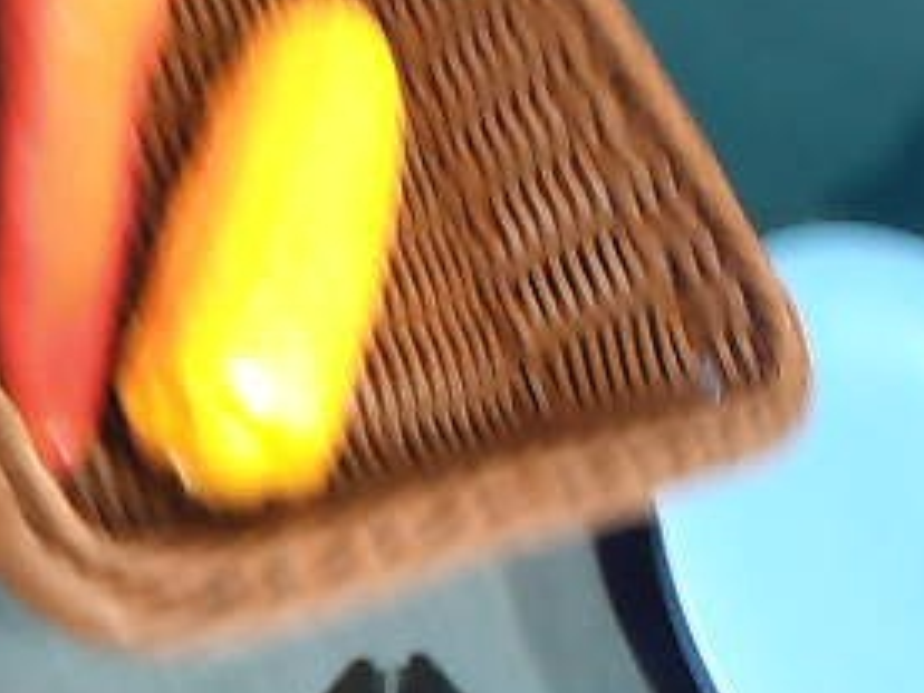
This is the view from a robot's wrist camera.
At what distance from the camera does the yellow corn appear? 30.3cm
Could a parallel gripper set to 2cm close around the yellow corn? no
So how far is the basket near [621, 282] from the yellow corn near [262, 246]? 10.4cm
